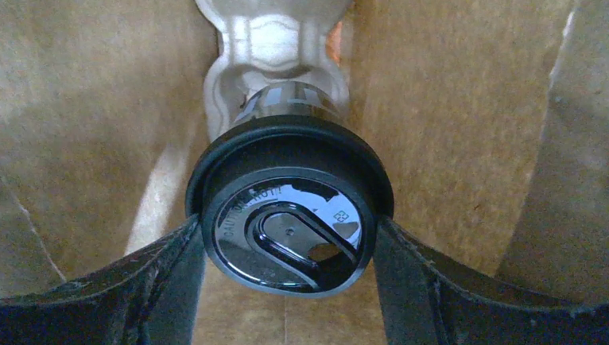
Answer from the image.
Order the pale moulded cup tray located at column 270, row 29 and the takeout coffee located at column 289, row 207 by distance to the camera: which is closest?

The takeout coffee is nearer the lens.

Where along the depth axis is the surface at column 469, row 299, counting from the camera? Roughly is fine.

Approximately 7 cm.

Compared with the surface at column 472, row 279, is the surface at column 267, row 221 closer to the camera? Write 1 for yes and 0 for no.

0

